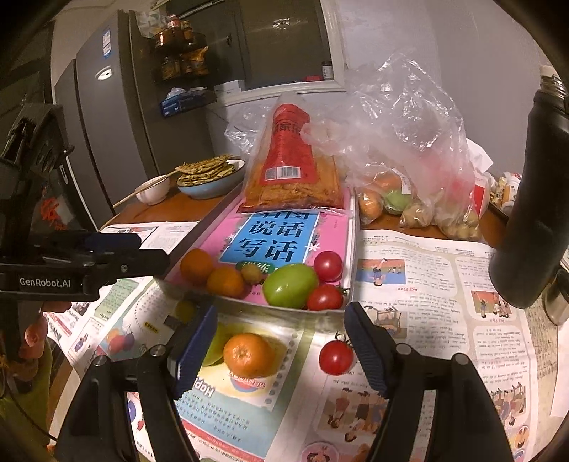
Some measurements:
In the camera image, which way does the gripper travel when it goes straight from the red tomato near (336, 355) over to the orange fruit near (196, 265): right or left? Left
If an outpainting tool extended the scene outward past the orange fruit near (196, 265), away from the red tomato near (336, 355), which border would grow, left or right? Left
